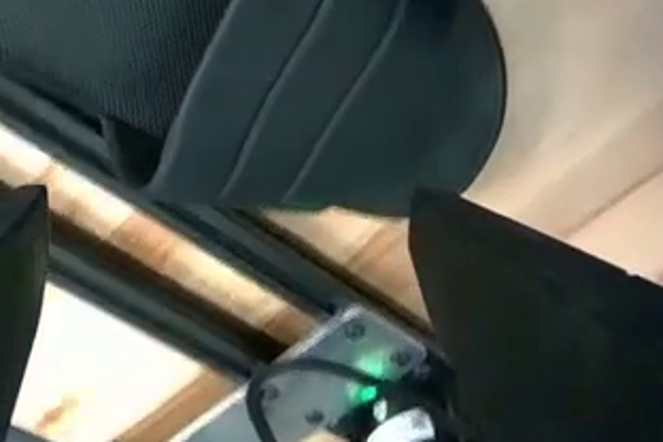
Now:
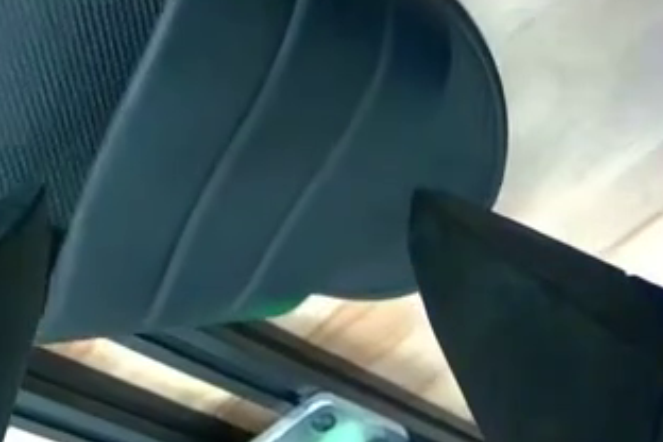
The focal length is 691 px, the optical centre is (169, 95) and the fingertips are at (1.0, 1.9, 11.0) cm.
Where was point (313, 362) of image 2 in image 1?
[349, 283]
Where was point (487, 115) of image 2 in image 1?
[488, 76]
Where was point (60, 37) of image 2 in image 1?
out of view
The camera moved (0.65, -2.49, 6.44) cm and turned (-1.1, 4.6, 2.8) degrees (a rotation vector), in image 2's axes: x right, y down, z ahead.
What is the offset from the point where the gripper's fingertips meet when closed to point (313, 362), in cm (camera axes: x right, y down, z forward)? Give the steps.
Match in image 1: (349, 283)
Lens distortion: small
With the camera's turn undone = (349, 283) rotated by (1.1, -4.6, -2.8) degrees = (299, 258)
Shift in y = 258 - 362 = -104 px
Pixels from centre = 258 - 95 = 163 px
Depth = (focal length * move down - pixels from centre * move ahead) / shift = (691 * (-2.49) - 163 * 6.44) / (-104) = (-1720.59 - 1049.72) / (-104) = -2770.31 / (-104) = 26.6 cm
Right of the camera = (x - centre x) * depth / focal length = (313 - 169) * 26.6 / 691 = 5.5 cm
Down from the camera = (y - centre y) * depth / focal length = (362 - 95) * 26.6 / 691 = 10.3 cm
Offset = (right, down, depth) - fingertips = (5.5, 10.3, 26.6) - (1.0, 1.9, 11.0) = (4.5, 8.4, 15.6) cm
Would the fingertips close on that exact spot? no
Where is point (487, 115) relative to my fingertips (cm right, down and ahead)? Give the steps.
Match in image 1: (488, 76)
Lens distortion: small
With the camera's turn undone = (488, 76) rotated by (1.1, -4.6, -2.8) degrees = (422, 50)
Shift in x = 422 - 487 = -65 px
Pixels from centre = 422 - 169 = 253 px
Depth = (focal length * move right - pixels from centre * move ahead) / shift = (691 * 0.65 - 253 * 6.44) / (-65) = (449.15 - 1629.32) / (-65) = -1180.17 / (-65) = 18.2 cm
Right of the camera = (x - centre x) * depth / focal length = (487 - 169) * 18.2 / 691 = 8.4 cm
Down from the camera = (y - centre y) * depth / focal length = (115 - 95) * 18.2 / 691 = 0.5 cm
Offset = (right, down, depth) - fingertips = (8.4, 0.5, 18.2) - (1.0, 1.9, 11.0) = (7.4, -1.4, 7.2) cm
Would the fingertips close on that exact spot? no
